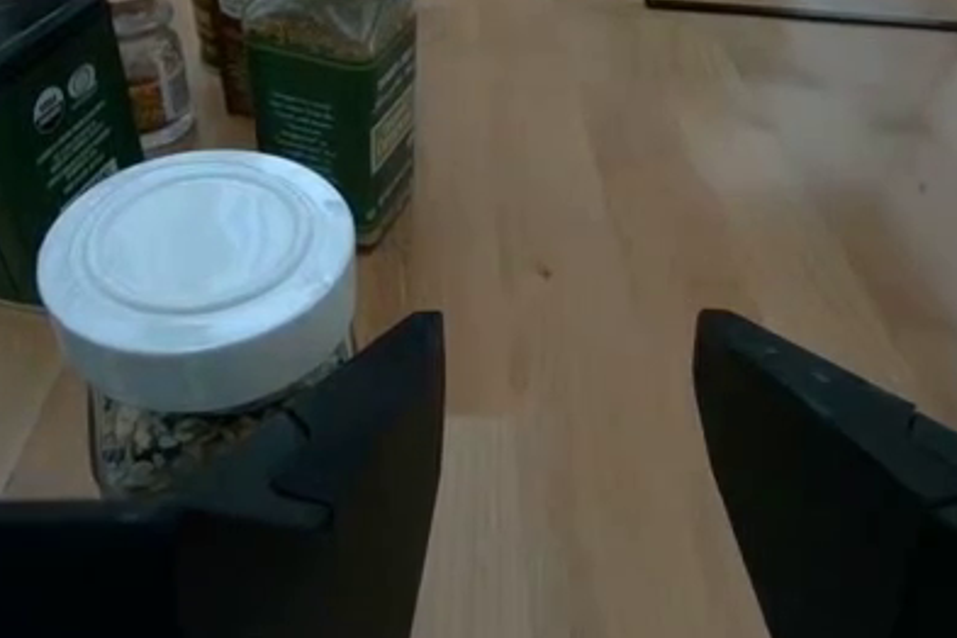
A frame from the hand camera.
Prompt: What's the offset between my fingertips and the green-lidded jar seen at (329, 10), per axis of my own frame?
Response: Left 59 millimetres, then up 30 millimetres, then forward 137 millimetres.

Prompt: Is the closest approach of the TCP's axis to the white-lidded jar seen at (193, 276) within 30 millimetres? Return a boolean.
Response: False

